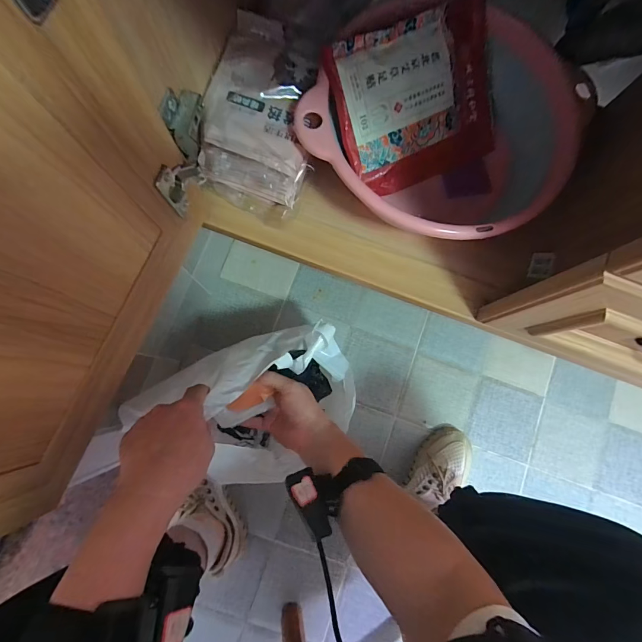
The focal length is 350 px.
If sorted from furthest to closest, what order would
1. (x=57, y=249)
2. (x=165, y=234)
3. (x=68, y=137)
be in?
1. (x=165, y=234)
2. (x=57, y=249)
3. (x=68, y=137)

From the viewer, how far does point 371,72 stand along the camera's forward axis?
0.37 m

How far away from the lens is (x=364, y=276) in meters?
0.44

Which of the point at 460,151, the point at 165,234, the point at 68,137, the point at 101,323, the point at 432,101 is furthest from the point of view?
the point at 460,151

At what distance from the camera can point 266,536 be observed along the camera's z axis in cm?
66.7

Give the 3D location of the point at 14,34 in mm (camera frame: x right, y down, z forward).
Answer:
(-138, -129, 168)

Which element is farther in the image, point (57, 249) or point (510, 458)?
point (510, 458)

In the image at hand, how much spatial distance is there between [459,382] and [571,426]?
27.0 cm

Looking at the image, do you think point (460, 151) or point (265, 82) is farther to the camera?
point (460, 151)

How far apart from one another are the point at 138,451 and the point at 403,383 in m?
0.55

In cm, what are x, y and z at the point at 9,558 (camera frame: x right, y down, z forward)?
(-54.4, 41.8, 60.7)

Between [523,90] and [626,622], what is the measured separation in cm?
55.9

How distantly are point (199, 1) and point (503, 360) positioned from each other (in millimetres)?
757

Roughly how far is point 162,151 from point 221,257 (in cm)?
45.4

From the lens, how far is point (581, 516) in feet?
1.26

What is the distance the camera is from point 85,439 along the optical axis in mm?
353

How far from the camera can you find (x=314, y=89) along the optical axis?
356mm

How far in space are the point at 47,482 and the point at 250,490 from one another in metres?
0.42

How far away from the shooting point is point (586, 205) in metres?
0.40

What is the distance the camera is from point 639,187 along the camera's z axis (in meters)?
0.34

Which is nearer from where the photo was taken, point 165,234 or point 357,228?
point 165,234

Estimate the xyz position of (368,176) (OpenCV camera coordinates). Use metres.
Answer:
(0.056, -0.166, 0.415)

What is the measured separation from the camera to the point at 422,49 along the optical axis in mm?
378
